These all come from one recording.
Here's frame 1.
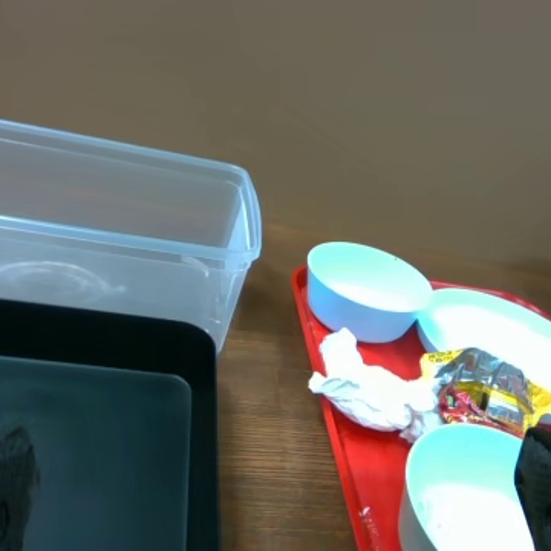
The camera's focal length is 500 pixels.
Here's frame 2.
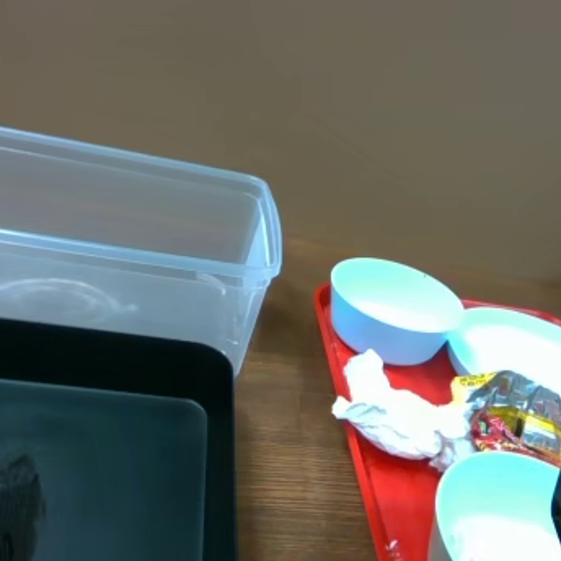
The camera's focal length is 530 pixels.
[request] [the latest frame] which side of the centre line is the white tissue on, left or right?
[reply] right
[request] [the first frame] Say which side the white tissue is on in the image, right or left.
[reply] right
